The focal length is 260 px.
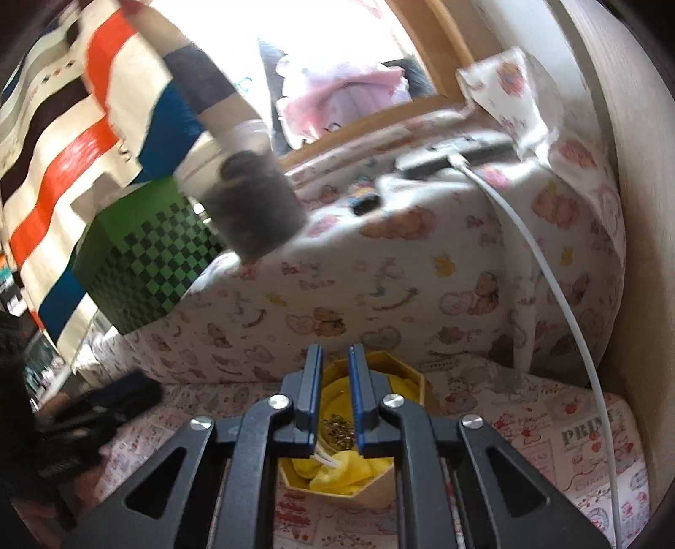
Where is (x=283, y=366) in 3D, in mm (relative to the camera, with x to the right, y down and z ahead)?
(-57, 88, 268)

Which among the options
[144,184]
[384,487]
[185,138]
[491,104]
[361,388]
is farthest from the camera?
[144,184]

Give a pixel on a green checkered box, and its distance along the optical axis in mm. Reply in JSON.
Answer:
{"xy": [144, 254], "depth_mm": 211}

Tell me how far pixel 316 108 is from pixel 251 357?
325mm

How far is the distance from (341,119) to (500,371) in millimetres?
338

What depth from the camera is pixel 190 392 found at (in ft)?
1.12

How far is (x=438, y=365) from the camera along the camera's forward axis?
0.22 m

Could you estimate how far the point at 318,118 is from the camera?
303 mm

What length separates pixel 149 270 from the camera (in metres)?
0.21

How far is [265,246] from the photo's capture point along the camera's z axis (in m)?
0.21

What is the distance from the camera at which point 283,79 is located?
0.986ft

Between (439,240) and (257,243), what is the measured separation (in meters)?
0.14

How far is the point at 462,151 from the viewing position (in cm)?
15.1

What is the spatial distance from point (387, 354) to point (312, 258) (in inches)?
3.68

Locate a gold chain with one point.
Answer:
[338, 431]

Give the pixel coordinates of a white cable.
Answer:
[561, 296]

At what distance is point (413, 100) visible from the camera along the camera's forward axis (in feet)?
0.77

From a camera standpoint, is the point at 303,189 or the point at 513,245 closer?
the point at 513,245

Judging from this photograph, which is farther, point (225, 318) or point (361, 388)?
point (225, 318)

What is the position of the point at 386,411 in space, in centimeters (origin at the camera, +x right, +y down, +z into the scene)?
(1.6, 4.0, 7.4)
